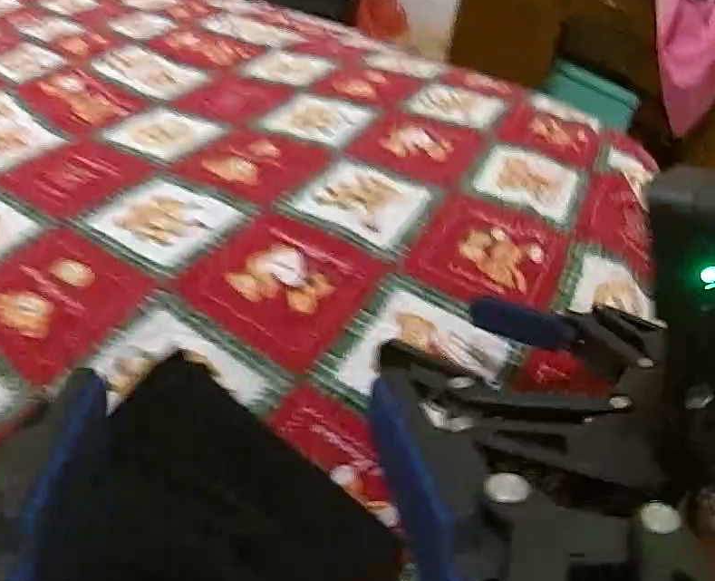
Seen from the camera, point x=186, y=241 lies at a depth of 13 in.
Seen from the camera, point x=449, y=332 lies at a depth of 12 in.
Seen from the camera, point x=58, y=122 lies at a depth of 17 in.
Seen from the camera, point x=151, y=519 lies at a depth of 8 in.
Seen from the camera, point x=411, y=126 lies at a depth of 19 in.
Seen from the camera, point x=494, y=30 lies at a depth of 58 in.
